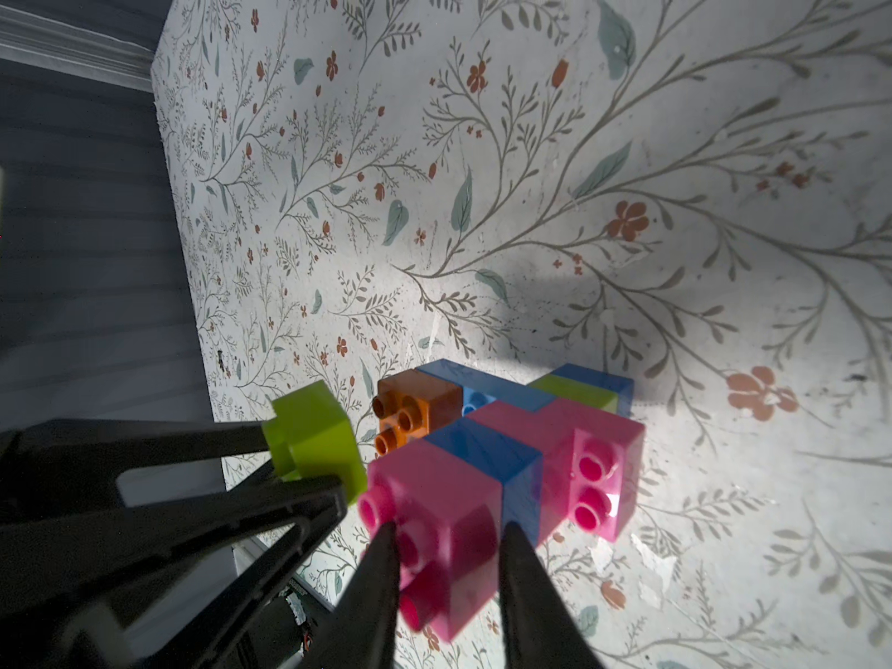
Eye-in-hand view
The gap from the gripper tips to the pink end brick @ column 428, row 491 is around 17 millimetres.
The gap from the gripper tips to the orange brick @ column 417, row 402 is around 58 millimetres.
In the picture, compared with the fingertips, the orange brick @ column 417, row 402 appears higher.
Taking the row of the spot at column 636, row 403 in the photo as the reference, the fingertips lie below it.
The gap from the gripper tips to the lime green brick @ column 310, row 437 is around 53 millimetres.
